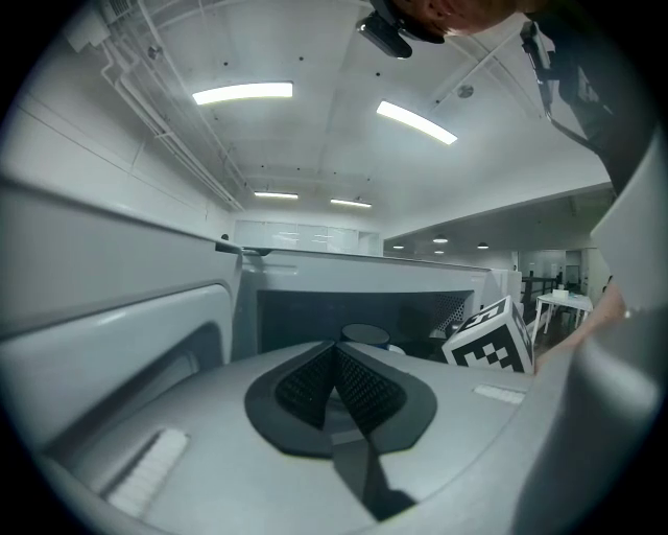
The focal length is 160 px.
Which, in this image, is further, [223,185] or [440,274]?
[223,185]

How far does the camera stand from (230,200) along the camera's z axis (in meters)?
4.15

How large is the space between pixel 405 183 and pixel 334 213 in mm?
2734

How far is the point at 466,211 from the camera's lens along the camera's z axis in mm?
2734

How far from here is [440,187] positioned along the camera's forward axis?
331.7cm

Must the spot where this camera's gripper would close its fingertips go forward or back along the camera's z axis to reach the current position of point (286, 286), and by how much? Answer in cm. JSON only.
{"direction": "forward", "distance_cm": 2.2}

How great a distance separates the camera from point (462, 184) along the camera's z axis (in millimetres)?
2681

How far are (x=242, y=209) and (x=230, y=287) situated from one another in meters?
5.99

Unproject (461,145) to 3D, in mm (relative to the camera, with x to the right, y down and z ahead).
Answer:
(2707, -2556, 2290)

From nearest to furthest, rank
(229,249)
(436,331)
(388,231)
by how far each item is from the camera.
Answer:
(229,249), (436,331), (388,231)

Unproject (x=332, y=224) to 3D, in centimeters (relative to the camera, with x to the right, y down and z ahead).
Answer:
(-6.0, -158.8, 581.7)

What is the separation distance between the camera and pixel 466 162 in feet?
7.92

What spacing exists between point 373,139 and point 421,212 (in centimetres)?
246.8

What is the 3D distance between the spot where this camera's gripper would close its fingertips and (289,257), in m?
0.08

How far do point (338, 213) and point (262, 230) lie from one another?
9.493ft

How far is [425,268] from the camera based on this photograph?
0.17 m

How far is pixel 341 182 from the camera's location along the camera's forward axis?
4.95m

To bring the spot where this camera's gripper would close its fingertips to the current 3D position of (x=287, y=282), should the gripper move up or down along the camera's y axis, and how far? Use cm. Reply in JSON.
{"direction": "up", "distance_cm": 3.9}

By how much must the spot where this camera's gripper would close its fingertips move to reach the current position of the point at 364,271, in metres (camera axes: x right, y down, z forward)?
(0.021, -0.049, 0.038)

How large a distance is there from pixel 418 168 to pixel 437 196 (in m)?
0.98

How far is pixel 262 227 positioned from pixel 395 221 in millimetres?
4875

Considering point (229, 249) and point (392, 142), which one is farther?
point (392, 142)

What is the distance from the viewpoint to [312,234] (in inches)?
224.21

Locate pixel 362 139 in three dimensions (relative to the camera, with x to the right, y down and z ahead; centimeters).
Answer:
(64.3, -284.7, 295.1)

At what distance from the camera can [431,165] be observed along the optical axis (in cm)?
333.8

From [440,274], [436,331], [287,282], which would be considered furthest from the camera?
[436,331]
